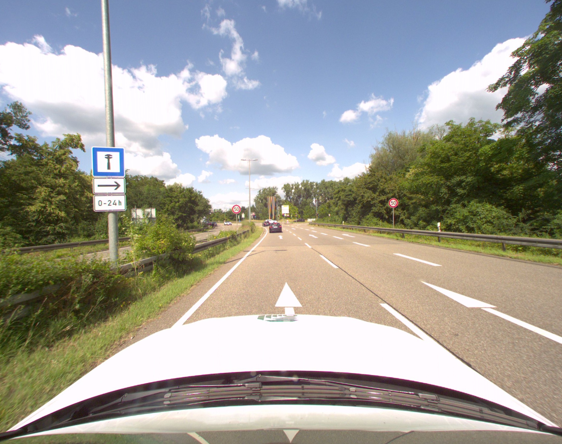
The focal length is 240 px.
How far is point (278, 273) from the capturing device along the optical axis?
7282mm

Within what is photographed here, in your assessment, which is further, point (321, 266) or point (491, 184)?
point (491, 184)

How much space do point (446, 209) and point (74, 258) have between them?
23.4m

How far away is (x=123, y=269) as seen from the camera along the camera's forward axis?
4657 mm

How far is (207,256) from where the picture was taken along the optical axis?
996 cm

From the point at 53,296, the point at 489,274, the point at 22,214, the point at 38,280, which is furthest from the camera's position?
the point at 22,214

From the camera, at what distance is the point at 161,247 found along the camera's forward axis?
659cm

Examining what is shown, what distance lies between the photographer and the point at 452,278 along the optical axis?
21.2 ft

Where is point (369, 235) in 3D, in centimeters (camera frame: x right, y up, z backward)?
(838, -127, -2345)

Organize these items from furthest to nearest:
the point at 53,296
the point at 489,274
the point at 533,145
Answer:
1. the point at 533,145
2. the point at 489,274
3. the point at 53,296

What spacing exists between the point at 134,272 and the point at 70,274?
4.68ft

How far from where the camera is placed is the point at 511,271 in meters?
7.23

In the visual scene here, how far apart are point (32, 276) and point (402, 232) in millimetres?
19661

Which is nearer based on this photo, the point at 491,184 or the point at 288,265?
the point at 288,265

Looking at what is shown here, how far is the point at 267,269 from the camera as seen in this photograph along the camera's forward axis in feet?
26.0

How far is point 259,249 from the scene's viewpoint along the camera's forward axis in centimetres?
1410

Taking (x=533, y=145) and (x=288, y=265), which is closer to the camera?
(x=288, y=265)

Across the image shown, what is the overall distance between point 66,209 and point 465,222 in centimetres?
3355

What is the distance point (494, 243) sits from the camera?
11.5 metres

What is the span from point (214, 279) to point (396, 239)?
15507 millimetres

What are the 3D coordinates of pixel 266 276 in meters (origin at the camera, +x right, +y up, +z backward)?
(-0.43, -1.53, -6.90)

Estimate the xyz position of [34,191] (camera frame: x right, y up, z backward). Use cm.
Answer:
(-2242, 277, -2162)

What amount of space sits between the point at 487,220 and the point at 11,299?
1921cm
